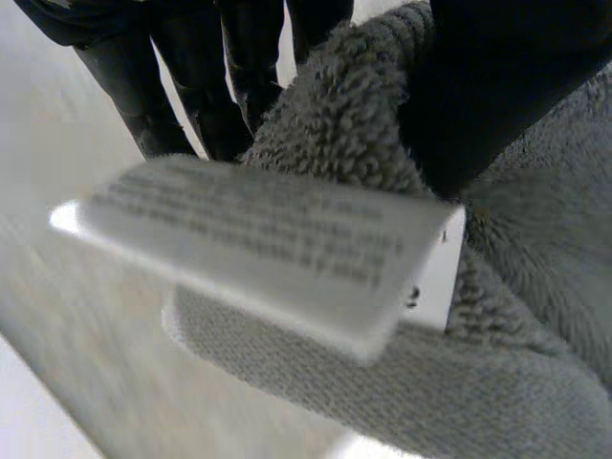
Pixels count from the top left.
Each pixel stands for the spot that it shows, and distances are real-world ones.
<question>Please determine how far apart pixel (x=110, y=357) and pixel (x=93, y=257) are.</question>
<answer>16.1 centimetres</answer>
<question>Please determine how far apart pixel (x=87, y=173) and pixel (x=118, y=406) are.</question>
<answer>37.9 centimetres</answer>
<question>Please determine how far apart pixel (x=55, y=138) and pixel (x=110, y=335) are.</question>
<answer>33.6 centimetres</answer>
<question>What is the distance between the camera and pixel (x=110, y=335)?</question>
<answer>59.3 centimetres</answer>
